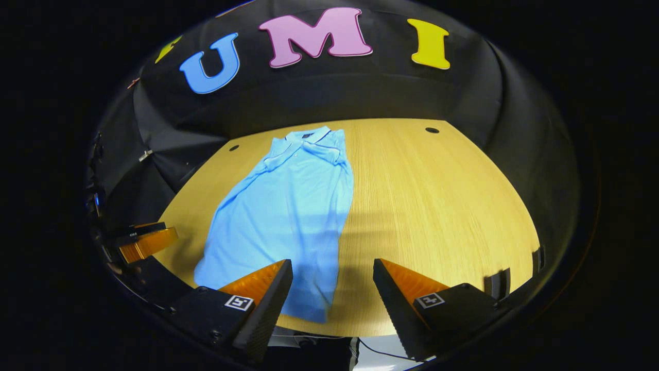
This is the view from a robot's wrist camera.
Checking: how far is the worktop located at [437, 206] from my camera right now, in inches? 9.8 inches, roughly.
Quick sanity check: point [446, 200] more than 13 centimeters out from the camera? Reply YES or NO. YES
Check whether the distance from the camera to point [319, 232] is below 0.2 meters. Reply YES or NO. NO
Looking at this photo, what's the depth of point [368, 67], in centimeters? It's 40.8 centimeters away.
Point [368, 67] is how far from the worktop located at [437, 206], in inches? They're about 21.2 inches apart.
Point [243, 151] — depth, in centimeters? Depth: 57.9 centimeters.
